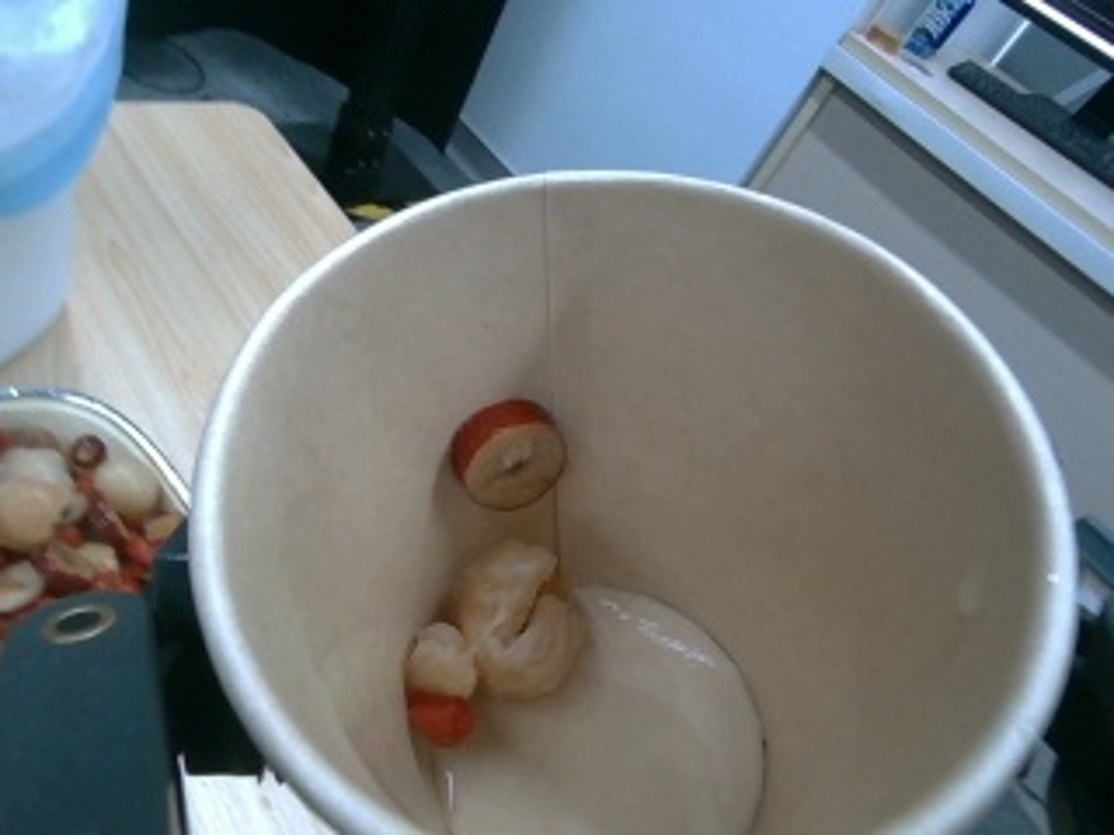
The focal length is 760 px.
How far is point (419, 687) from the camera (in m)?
0.141
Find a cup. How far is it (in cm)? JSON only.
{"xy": [823, 433], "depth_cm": 10.6}
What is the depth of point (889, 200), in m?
1.279
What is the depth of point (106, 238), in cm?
50.3
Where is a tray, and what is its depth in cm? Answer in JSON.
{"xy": [40, 405], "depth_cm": 26.3}
